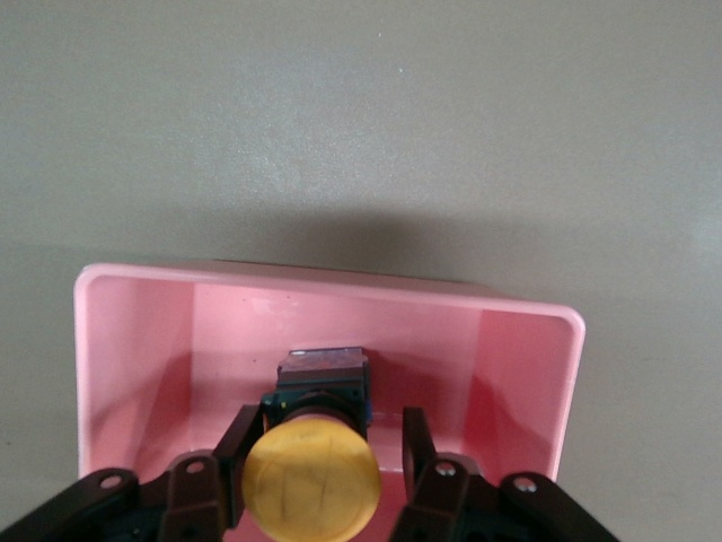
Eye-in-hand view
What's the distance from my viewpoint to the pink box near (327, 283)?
Maybe 13.1 cm.
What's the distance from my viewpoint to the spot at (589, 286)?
Maybe 19.8 cm.
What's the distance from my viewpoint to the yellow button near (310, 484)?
Maybe 12.0 cm.
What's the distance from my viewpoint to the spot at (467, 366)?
Maybe 20.0 cm.
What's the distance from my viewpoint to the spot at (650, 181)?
Maybe 19.1 cm.
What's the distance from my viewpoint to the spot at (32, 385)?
Maybe 19.7 cm.
